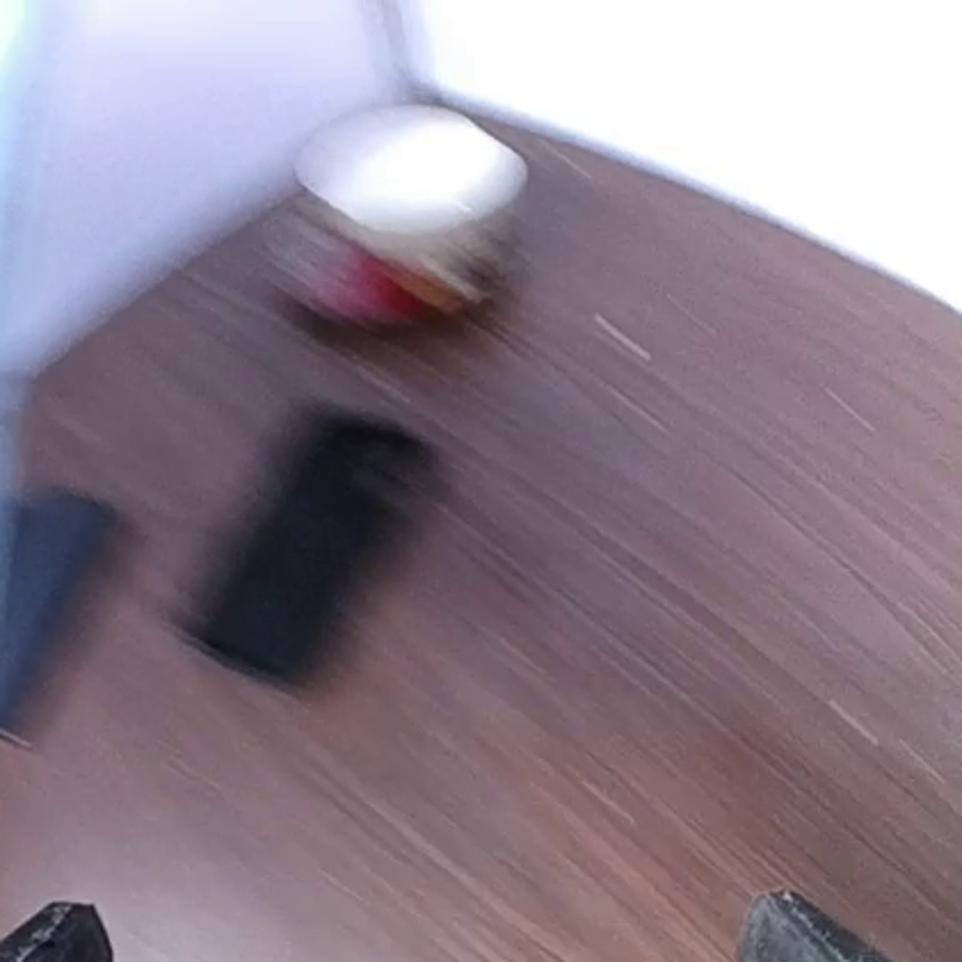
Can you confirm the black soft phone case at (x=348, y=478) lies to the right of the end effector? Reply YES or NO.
NO.
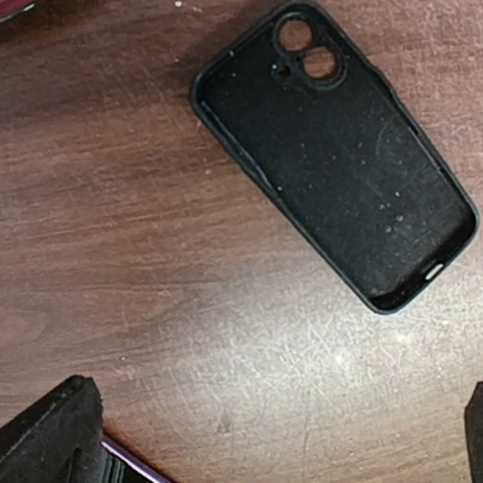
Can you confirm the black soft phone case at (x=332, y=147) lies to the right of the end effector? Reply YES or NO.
YES.
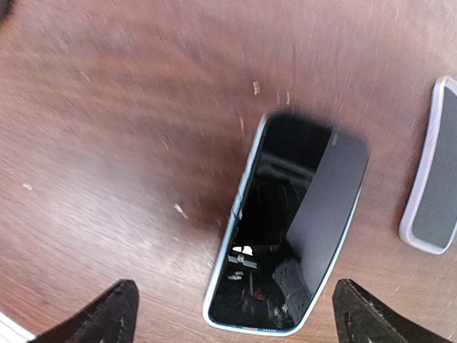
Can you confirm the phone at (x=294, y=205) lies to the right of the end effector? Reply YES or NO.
YES.
